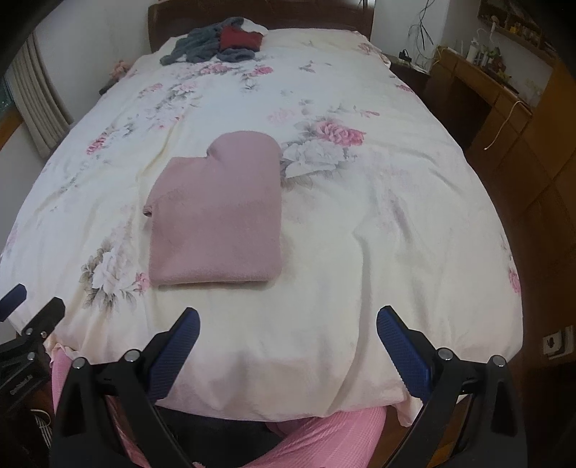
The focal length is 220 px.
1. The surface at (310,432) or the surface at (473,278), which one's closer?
The surface at (310,432).
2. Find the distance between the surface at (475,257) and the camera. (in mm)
339 mm.
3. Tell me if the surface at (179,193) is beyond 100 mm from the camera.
Yes.
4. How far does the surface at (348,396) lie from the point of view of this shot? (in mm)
258 mm.
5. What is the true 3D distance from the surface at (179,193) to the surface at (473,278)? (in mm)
561 mm.
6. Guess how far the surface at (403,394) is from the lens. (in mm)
249 mm.
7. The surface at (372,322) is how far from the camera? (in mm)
302 mm.
